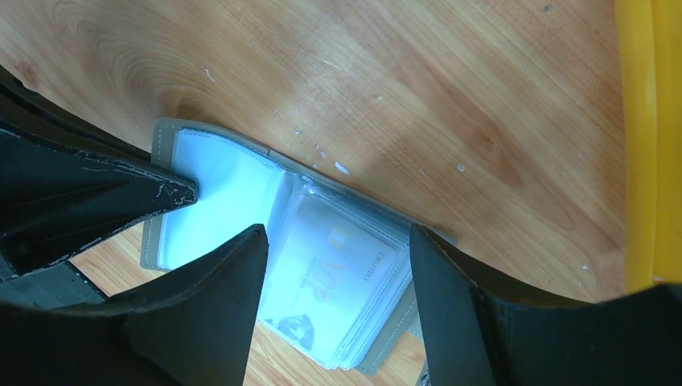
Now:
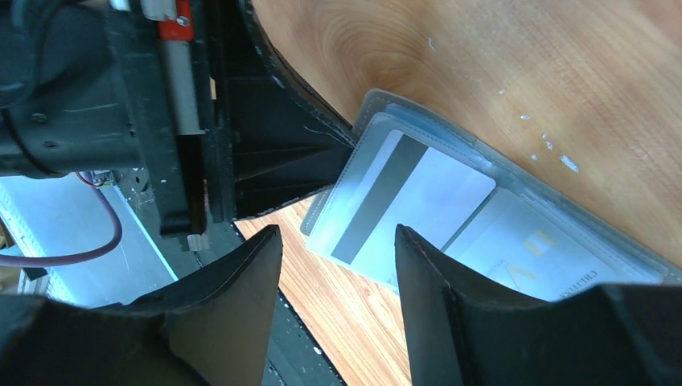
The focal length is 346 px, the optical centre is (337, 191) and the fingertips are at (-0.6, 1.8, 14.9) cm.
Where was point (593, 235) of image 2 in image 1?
[372, 217]
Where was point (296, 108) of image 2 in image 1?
[55, 153]
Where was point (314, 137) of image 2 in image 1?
[101, 176]
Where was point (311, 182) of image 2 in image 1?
[116, 219]
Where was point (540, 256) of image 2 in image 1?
[340, 248]
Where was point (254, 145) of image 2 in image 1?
[18, 197]
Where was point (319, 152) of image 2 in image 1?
[113, 188]
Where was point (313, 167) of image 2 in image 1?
[114, 203]
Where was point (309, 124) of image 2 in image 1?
[86, 164]
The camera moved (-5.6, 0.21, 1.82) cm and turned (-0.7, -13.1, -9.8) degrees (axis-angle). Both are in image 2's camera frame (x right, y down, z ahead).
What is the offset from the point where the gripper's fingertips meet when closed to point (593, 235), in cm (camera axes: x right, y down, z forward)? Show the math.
In image 1: (372, 217)
Lens distortion: small
Corrected for the turn = (372, 217) rotated by (0.7, 13.1, 9.8) degrees = (450, 227)
Shift in x = 450 - 593 = -143 px
Pixels from centre = 450 - 337 = 113 px
Depth = (focal length * move right - pixels from centre * move ahead) / shift = (346 * (-5.6) - 113 * 1.82) / (-143) = (-1937.6 - 205.66) / (-143) = -2143.26 / (-143) = 15.0 cm
Right of the camera ~ 11.3 cm
Down from the camera ~ 1.9 cm
Offset = (right, down, depth) - fingertips = (11.3, 1.9, 15.0) - (-0.6, 1.8, 14.9) = (11.9, 0.1, 0.1) cm
If I closed now, would that point be between the fingertips? no
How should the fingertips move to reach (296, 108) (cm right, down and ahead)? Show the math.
In image 1: (55, 153)
Lens distortion: small
Corrected for the turn = (55, 153) rotated by (0.7, 13.1, 9.8) degrees = (176, 119)
Shift in x = 176 - 296 = -120 px
Pixels from centre = 176 - 337 = -161 px
Depth = (focal length * move right - pixels from centre * move ahead) / shift = (346 * (-5.6) - (-161) * 1.82) / (-120) = (-1937.6 - (-293.02)) / (-120) = -1644.58 / (-120) = 13.7 cm
Right of the camera = (x - centre x) * depth / focal length = (296 - 337) * 13.7 / 346 = -1.6 cm
Down from the camera = (y - centre y) * depth / focal length = (108 - 191) * 13.7 / 346 = -3.3 cm
Offset = (right, down, depth) - fingertips = (-1.6, -3.3, 13.7) - (-0.6, 1.8, 14.9) = (-1.0, -5.1, -1.2) cm
If I closed now, would that point be between the fingertips? no
